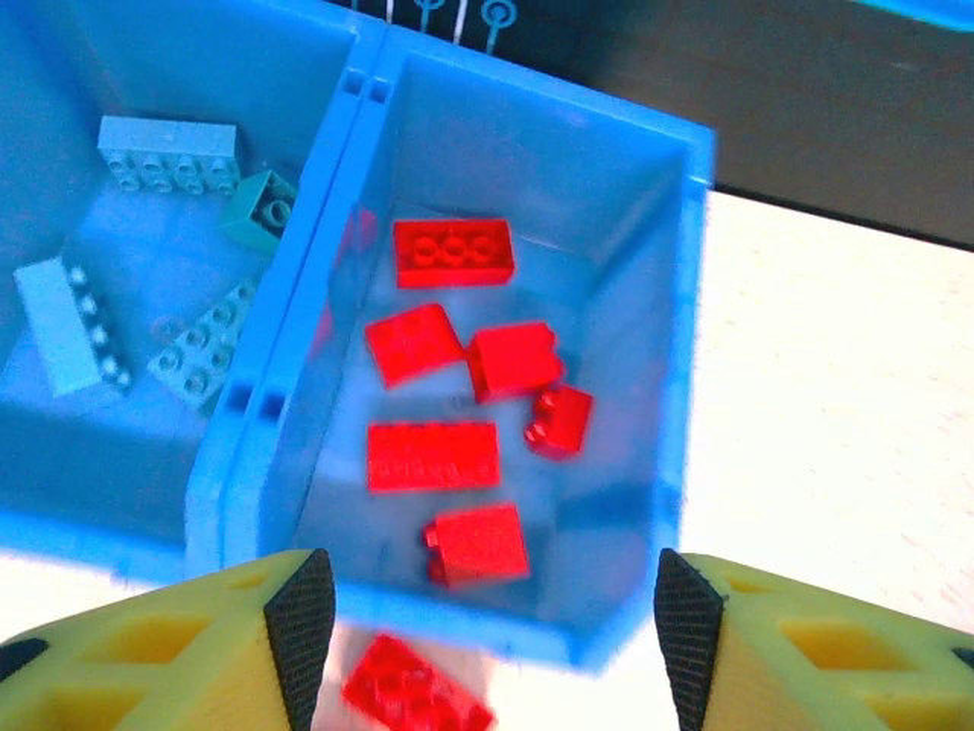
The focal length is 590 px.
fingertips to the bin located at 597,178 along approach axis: 9 inches
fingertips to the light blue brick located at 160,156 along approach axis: 10 inches
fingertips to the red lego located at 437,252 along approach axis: 10 inches
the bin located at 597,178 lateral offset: Right: 2 inches
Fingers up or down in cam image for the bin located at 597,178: Up
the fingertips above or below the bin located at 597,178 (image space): Below
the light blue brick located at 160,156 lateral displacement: Left: 7 inches
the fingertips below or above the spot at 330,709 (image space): Above
